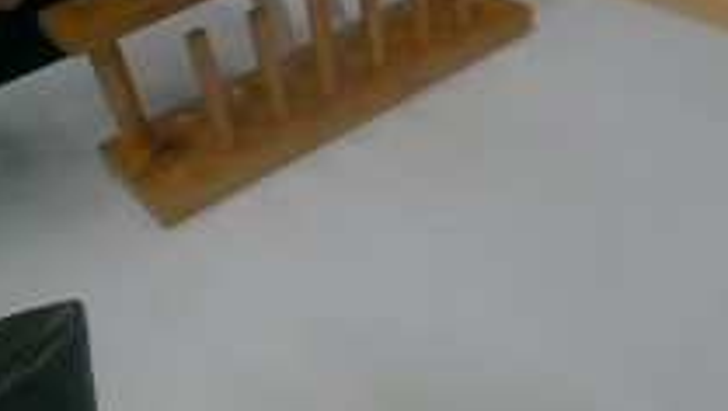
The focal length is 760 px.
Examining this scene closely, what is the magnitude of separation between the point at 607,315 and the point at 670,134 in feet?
0.40

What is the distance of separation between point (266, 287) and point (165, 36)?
0.25m

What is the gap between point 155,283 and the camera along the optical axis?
1.060 ft

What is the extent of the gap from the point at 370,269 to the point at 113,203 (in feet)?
0.46

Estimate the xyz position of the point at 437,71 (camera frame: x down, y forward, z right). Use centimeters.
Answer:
(-7.0, 41.2, 3.9)

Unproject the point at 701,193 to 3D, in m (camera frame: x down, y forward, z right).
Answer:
(-0.005, 0.323, 0.145)

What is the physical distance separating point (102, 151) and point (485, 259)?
198 millimetres

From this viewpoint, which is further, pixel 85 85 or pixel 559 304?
pixel 85 85

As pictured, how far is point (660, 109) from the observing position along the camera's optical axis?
0.37m

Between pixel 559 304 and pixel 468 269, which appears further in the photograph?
pixel 468 269

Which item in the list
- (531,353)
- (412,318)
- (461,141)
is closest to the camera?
(531,353)

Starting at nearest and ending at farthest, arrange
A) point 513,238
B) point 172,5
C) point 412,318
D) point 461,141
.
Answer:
point 412,318
point 513,238
point 172,5
point 461,141

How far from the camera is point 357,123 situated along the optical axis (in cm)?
39.3

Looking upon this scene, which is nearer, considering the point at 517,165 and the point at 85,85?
the point at 517,165

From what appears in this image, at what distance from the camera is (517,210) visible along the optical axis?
0.33 m

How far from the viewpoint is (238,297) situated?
311 mm

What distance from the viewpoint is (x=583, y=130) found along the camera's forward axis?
368 millimetres

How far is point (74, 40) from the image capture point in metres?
0.32

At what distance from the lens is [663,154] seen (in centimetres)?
34.7

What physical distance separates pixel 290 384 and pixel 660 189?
180 millimetres

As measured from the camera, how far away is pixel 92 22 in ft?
1.07

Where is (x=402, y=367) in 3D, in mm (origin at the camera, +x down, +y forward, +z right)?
(59, 271, 14)

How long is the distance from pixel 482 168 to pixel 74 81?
261 mm
